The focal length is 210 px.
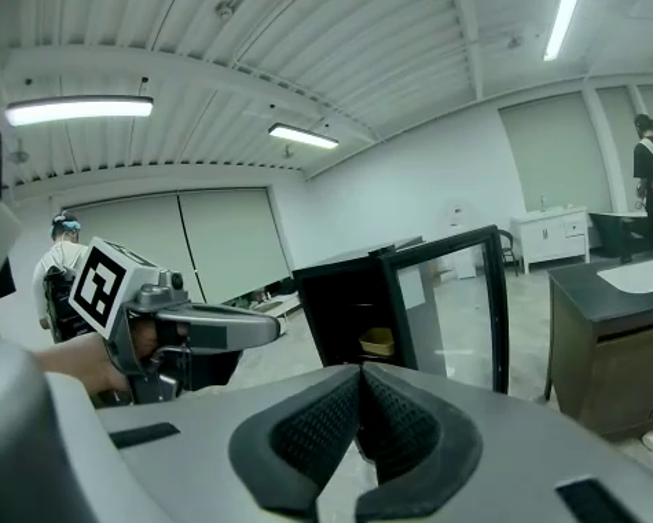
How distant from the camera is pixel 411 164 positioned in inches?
126.79

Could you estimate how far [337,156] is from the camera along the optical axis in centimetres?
398.5

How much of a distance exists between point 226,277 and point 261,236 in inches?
41.79

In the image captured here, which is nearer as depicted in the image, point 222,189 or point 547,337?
point 547,337

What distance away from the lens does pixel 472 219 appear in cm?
279.1

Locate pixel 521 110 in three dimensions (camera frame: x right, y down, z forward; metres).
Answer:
(2.937, -2.435, 1.921)

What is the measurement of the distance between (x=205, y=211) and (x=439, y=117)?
4.332 meters

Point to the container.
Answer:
(377, 343)

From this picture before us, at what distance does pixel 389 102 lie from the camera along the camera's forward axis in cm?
258.3

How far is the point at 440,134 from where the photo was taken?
281.3 cm

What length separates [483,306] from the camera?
523 millimetres

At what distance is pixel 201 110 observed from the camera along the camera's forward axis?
1.946m

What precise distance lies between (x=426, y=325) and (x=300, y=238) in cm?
413.1

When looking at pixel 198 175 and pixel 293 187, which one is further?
pixel 293 187

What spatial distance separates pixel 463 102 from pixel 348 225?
3083 mm

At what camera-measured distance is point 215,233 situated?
11.690ft

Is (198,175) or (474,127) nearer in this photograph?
(474,127)

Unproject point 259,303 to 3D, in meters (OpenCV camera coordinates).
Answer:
(-1.266, 0.774, 3.851)
